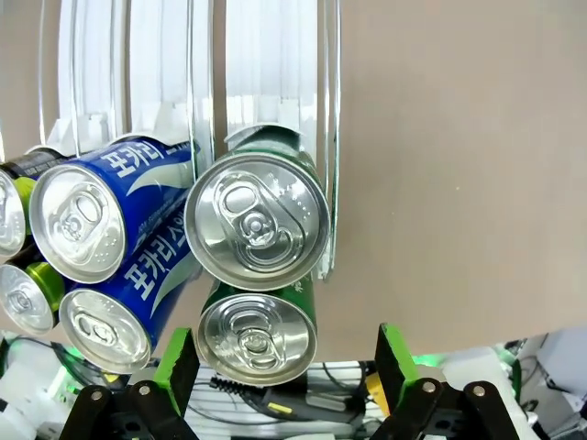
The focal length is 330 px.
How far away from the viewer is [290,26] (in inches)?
7.98

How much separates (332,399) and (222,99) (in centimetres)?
48.3

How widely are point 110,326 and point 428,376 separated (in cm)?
13.3

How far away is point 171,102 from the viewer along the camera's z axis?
0.221 m

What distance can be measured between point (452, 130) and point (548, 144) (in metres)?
0.111

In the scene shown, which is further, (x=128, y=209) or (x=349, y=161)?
(x=349, y=161)

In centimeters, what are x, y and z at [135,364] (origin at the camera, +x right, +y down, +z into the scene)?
(-7.8, 6.6, 14.1)

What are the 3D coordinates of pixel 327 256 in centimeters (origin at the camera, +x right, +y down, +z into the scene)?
(2.7, 2.3, 27.1)

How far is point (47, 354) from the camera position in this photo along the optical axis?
48.0 centimetres

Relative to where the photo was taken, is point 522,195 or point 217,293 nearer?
point 217,293

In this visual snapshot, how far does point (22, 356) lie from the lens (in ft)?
1.488

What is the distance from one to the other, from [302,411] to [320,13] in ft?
1.754

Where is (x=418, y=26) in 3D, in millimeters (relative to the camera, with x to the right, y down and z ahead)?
(94, -152, 207)

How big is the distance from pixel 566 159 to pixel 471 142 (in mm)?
121

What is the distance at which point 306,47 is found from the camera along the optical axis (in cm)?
20.9

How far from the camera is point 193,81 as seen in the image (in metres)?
0.217

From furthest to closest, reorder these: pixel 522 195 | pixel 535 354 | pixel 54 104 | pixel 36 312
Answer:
pixel 535 354, pixel 522 195, pixel 54 104, pixel 36 312

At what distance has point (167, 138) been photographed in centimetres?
18.1

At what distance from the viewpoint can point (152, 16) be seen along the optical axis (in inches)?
7.72

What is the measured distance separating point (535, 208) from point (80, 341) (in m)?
0.370

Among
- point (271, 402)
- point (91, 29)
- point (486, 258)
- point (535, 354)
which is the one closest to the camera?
point (91, 29)

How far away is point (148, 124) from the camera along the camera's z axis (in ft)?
0.735
